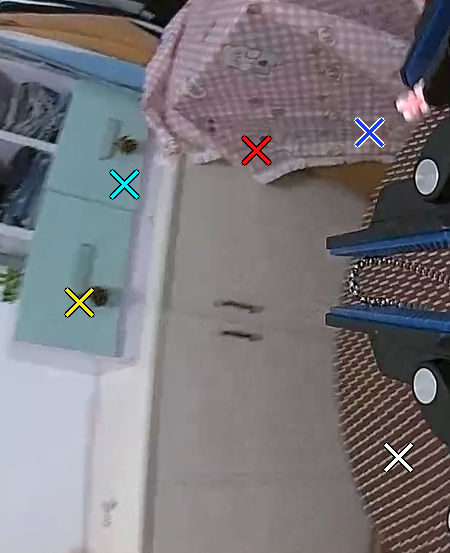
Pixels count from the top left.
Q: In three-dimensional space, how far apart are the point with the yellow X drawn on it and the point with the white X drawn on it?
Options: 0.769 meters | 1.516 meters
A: 0.769 meters
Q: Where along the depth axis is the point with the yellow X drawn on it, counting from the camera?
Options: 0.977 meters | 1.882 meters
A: 0.977 meters
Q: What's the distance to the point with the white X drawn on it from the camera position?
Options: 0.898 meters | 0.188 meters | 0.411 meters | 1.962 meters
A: 0.411 meters
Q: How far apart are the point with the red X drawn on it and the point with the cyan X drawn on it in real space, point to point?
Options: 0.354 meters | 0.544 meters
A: 0.354 meters
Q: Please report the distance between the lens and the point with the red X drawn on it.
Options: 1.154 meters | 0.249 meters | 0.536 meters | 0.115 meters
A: 1.154 meters
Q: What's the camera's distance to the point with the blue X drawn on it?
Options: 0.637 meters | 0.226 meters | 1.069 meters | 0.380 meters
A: 1.069 meters
